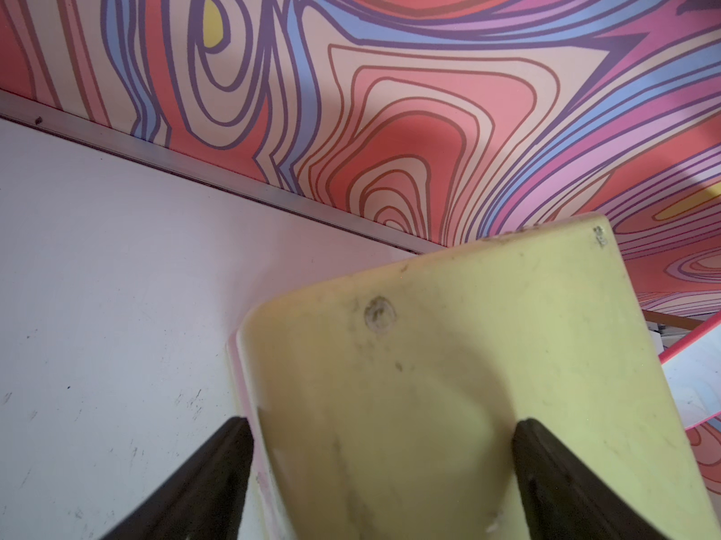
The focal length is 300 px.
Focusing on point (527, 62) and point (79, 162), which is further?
point (79, 162)

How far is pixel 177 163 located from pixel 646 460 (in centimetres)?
39.9

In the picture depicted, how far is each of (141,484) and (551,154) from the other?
41.8 centimetres

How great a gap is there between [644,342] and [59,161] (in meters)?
0.425

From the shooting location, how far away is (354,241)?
359mm

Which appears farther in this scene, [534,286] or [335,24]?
[335,24]

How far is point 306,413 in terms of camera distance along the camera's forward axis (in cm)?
8.3

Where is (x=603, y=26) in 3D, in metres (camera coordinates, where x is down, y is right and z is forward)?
(-0.146, 0.155, 0.177)

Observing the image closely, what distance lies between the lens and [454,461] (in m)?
0.088

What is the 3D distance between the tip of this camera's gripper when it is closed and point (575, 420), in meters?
0.075

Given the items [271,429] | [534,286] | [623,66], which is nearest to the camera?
[271,429]

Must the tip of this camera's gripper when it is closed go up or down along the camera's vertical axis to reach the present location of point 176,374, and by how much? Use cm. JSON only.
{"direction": "down", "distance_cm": 2.9}

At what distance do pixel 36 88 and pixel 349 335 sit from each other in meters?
0.359

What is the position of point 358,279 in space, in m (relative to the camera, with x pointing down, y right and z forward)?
(0.003, 0.000, 0.093)

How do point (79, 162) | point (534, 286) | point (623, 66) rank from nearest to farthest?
point (534, 286) → point (623, 66) → point (79, 162)

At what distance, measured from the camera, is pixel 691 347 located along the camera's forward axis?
22.7 cm

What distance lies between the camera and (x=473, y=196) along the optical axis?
335mm

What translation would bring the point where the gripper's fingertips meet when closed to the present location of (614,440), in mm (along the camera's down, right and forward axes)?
(16, 95, 20)

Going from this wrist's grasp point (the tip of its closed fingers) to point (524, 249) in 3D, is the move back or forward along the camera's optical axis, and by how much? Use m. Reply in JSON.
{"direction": "forward", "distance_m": 0.026}

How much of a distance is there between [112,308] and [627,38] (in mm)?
410

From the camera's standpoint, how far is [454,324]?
9.8cm

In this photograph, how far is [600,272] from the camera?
0.454ft

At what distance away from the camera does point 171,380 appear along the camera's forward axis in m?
0.255

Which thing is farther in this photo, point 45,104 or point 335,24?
point 45,104

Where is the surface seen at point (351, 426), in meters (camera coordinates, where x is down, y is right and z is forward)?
(0.040, -0.002, 0.083)

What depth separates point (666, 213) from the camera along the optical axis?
0.323 meters

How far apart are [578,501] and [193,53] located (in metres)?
0.305
